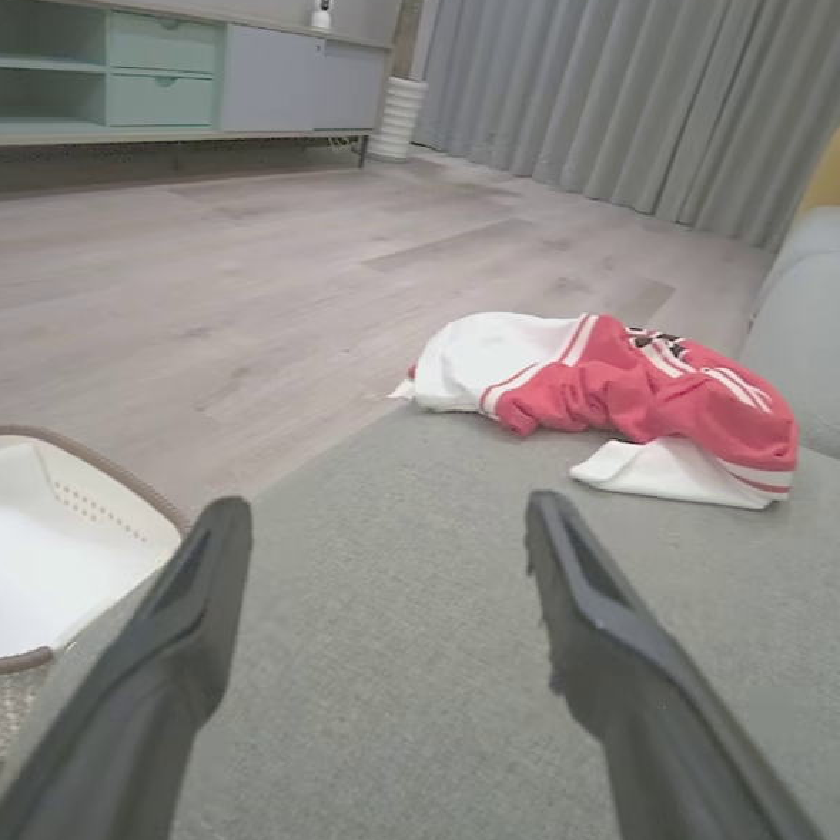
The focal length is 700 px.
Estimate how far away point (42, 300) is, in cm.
134.8
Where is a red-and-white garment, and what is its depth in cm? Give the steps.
Position in the image: (584, 372)
Edges: (424, 350), (796, 457)
Apparent size = √((796 − 424)² + (457 − 350)²) = 387 px
Real size ≈ 24.2 cm
Depth = focal length × real size / apparent size = 700 × 24.2 / 387 = 43.8 cm
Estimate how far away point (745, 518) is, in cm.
38.2
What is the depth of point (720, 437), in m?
0.389
